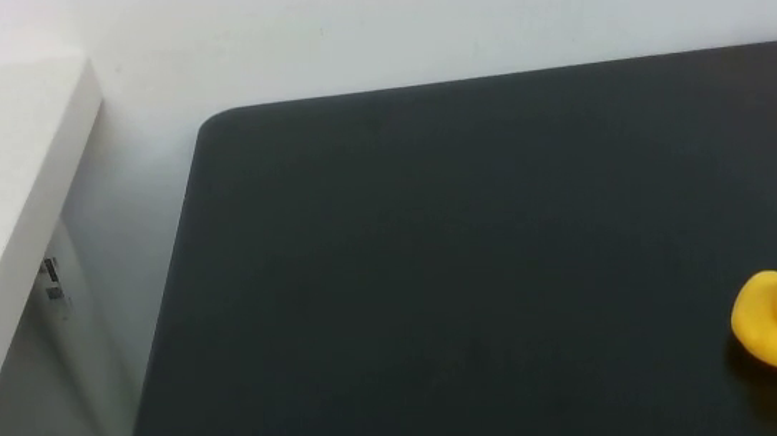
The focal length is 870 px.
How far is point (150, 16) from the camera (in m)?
0.625
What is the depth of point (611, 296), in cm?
43.8
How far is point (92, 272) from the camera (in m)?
0.770
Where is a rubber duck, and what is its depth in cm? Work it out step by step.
Position in the image: (773, 308)
Edges: (771, 270), (771, 365)
Size in pixels = 365 - 270 = 95 px
Actual size ≈ 4.2 cm
Depth = focal length × actual size / size in pixels = 870 × 4.2 / 95 = 38.5 cm
